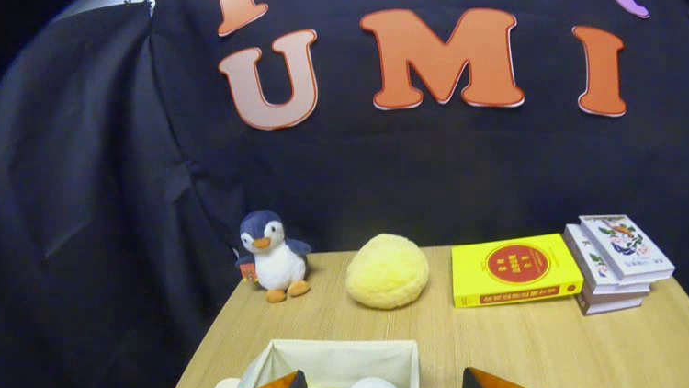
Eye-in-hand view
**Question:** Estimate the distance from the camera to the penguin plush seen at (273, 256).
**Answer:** Roughly 662mm

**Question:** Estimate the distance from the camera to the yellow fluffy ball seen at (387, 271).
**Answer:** Roughly 539mm

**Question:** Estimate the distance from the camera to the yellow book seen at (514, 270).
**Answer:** Roughly 520mm

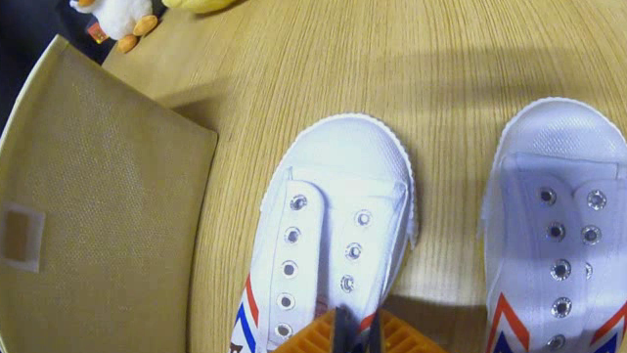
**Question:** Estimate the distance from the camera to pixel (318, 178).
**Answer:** Roughly 155mm

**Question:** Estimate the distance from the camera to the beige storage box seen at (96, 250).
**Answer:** Roughly 161mm

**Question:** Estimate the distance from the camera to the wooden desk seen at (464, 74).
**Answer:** Roughly 188mm

